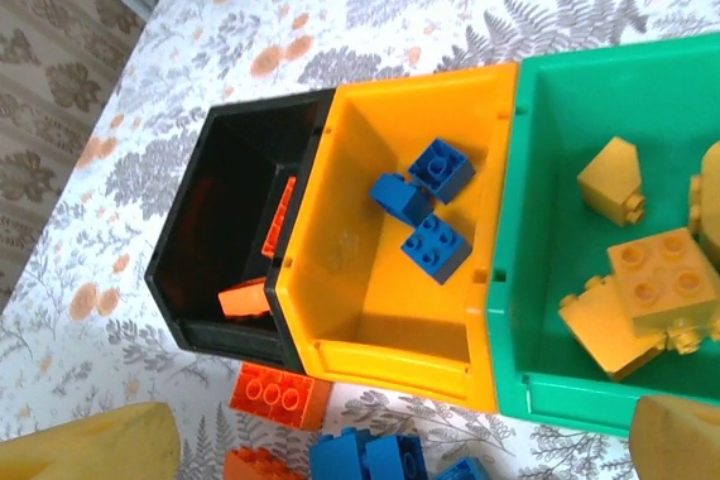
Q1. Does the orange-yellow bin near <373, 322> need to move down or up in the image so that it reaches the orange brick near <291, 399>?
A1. Down

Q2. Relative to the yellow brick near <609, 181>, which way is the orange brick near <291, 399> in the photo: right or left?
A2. Left

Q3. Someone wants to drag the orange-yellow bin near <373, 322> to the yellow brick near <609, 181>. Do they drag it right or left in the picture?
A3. Right

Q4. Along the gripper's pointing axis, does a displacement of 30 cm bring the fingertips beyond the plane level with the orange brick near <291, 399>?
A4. Yes

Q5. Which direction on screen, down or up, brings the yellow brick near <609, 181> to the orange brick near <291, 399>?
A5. Down

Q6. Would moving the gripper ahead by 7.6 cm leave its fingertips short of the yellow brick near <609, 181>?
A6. Yes

